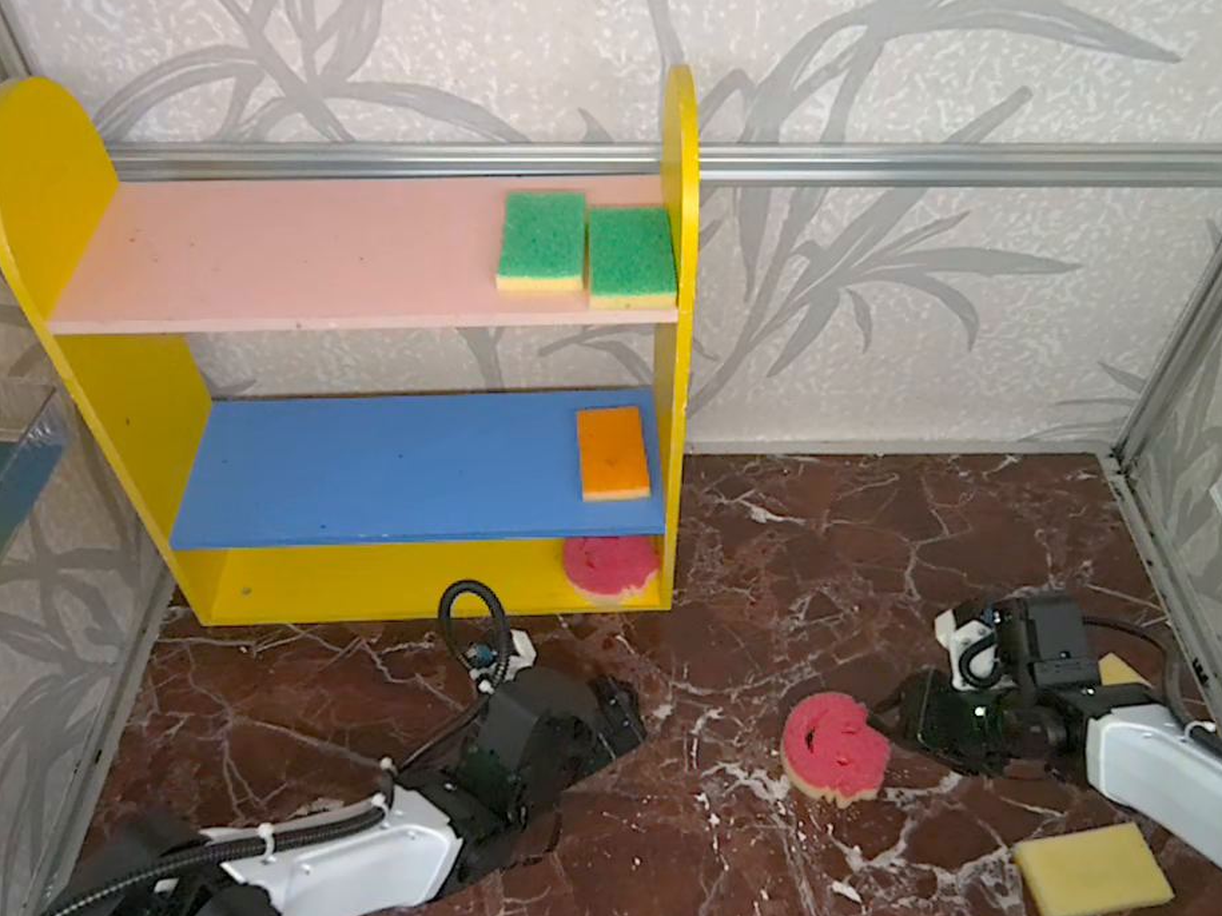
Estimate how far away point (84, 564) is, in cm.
104.8
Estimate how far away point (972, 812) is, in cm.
93.8
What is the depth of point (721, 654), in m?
1.052
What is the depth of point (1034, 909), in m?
0.872
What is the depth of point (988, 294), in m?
1.119
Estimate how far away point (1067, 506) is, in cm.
118.8
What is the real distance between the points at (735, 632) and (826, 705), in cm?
14.0
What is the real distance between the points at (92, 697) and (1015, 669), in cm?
92.4
